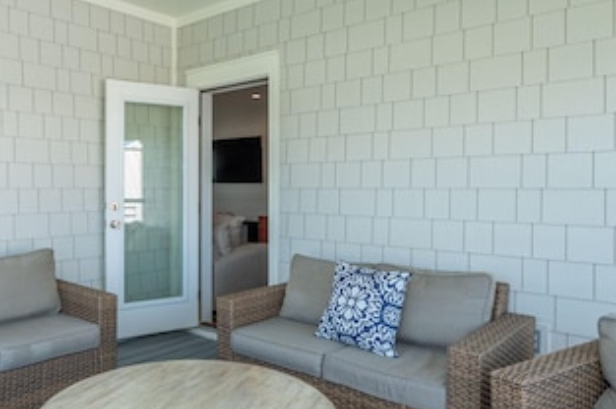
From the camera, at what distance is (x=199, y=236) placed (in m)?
4.81

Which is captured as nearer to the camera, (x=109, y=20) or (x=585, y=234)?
(x=585, y=234)

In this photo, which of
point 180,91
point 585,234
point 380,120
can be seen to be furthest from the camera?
point 180,91

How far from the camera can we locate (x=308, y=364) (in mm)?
2829

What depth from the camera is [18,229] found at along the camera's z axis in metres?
3.59

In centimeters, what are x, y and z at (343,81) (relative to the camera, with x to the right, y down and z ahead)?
(20, -83, 379)

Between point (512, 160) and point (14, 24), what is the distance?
3.32 meters

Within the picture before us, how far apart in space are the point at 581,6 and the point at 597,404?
1.89 m

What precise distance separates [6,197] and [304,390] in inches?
102

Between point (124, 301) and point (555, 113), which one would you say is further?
point (124, 301)

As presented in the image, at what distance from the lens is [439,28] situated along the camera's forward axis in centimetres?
341

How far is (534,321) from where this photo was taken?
118 inches

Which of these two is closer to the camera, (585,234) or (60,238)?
(585,234)

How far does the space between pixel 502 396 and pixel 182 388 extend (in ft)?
4.04

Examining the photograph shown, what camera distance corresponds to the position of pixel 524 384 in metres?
2.12

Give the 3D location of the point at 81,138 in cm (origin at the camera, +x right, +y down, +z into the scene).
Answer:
(-178, -51, 401)

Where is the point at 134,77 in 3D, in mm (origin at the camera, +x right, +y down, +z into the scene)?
(-1484, -1073, 4431)

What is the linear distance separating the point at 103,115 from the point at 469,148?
8.84ft

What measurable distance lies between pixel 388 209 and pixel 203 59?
6.97 feet

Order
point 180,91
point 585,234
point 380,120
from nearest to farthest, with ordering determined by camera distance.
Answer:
1. point 585,234
2. point 380,120
3. point 180,91

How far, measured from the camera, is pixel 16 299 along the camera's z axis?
10.2 feet

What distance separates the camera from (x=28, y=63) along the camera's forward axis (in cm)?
364

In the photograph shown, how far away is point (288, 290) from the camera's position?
3.48 m
